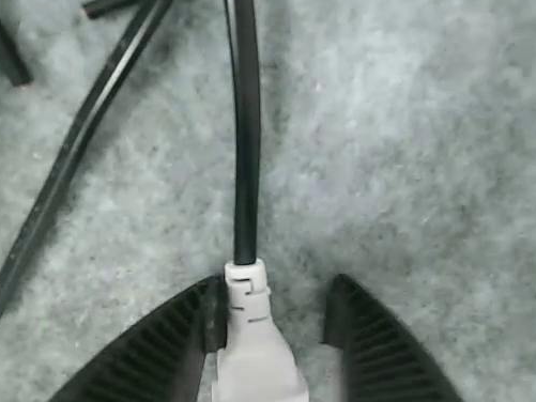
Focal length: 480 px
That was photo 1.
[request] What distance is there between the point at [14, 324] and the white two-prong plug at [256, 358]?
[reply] ~63 mm
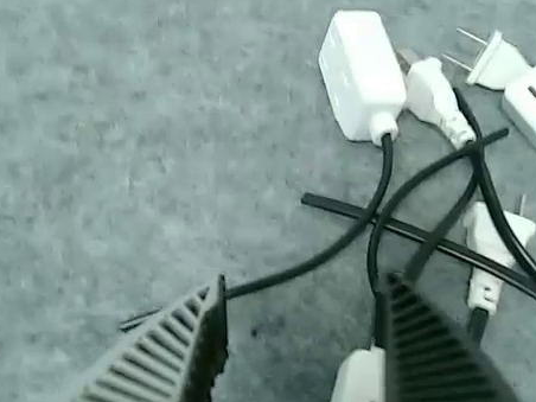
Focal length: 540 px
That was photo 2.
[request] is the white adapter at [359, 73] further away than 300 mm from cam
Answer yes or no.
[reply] no
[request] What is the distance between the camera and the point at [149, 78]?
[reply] Around 181 mm.
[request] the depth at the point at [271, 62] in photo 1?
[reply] Approximately 107 mm.
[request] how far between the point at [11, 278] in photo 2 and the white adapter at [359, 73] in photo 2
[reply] Roughly 120 mm.
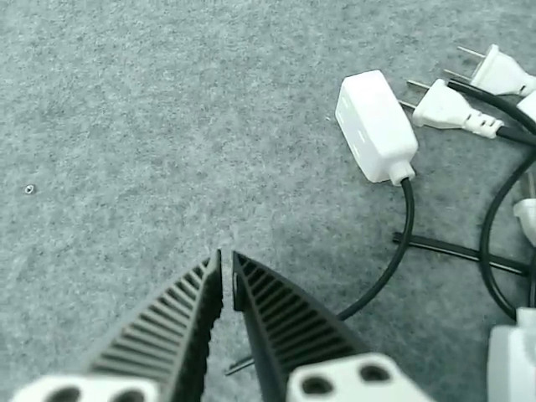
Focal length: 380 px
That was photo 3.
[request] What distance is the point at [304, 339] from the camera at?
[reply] The camera is 83 mm from the point at [304, 339].
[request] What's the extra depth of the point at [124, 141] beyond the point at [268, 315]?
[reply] by 96 mm
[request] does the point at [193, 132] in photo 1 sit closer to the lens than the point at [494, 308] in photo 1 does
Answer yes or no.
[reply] yes
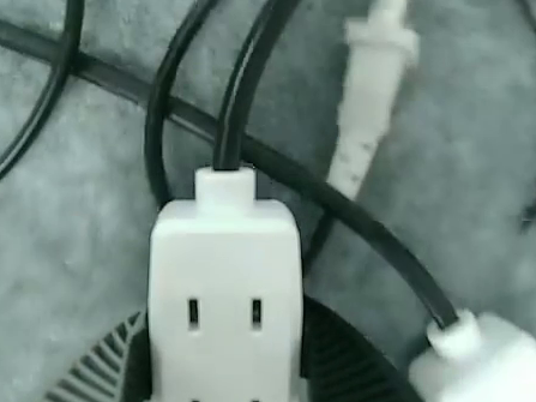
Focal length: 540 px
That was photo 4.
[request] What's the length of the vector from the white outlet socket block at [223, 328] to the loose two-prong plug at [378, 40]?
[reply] Around 65 mm.
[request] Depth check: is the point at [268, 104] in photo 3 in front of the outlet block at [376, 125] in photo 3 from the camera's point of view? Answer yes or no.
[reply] no
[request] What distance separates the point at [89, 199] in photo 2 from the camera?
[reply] Close to 165 mm.
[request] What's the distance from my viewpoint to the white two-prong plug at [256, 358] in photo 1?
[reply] Estimated at 121 mm.
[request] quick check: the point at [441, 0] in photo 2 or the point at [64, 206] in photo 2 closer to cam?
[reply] The point at [64, 206] in photo 2.
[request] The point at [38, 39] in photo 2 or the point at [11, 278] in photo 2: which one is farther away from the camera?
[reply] The point at [38, 39] in photo 2 is deeper.
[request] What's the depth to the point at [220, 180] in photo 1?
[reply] Its depth is about 116 mm.
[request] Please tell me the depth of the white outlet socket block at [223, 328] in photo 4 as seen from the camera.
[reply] 103 mm from the camera.
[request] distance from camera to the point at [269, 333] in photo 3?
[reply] 86 mm, roughly.
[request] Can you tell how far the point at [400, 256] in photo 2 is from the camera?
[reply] 167 mm or so.
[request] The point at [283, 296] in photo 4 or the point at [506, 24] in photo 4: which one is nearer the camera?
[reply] Should be the point at [283, 296] in photo 4.
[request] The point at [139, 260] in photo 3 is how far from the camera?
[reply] Maybe 173 mm.
